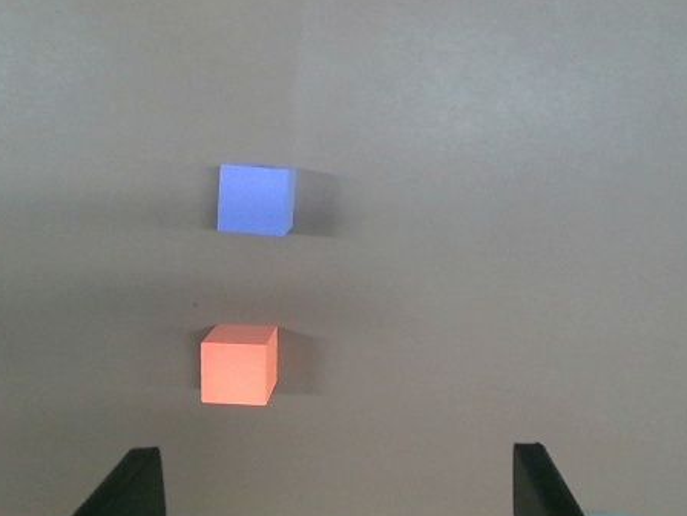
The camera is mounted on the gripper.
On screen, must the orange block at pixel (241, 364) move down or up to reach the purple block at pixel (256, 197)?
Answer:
up
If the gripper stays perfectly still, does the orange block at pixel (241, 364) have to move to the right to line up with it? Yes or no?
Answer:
Yes
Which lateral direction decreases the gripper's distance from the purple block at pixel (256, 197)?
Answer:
left
